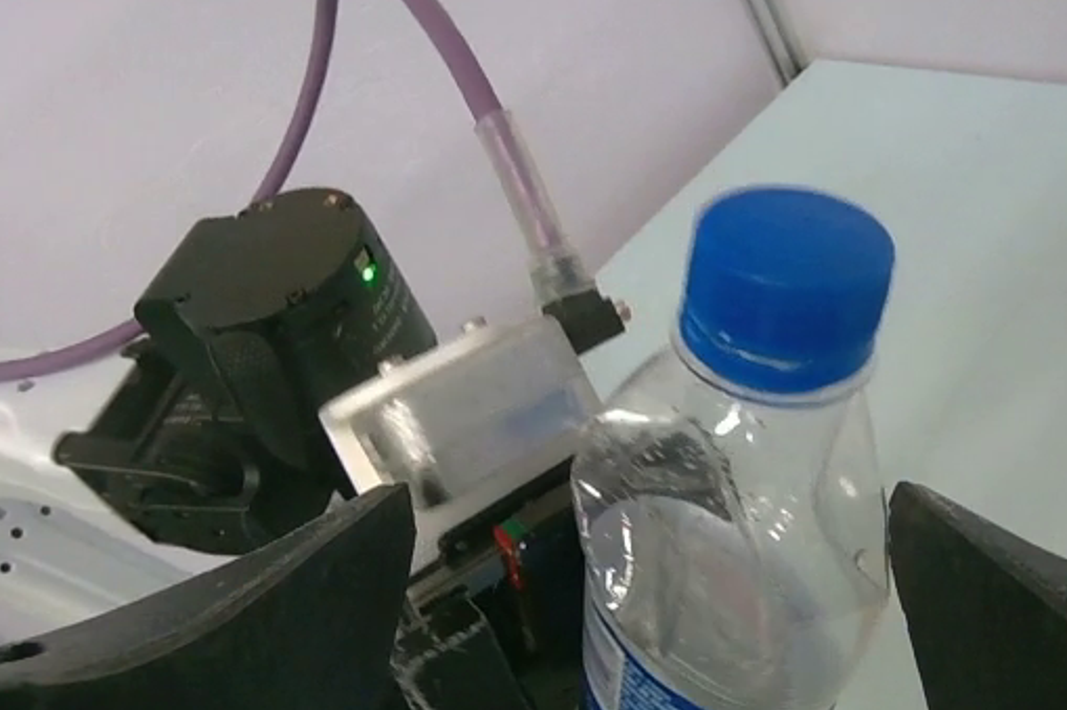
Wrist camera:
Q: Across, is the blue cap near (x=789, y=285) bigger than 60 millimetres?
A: no
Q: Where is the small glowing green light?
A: On the black device
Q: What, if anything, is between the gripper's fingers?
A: A clear plastic bottle is between the gripper's fingers.
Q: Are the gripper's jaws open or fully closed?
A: The gripper's jaws are open, with a gap between them.
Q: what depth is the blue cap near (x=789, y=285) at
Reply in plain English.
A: Somewhere near 106 millimetres.
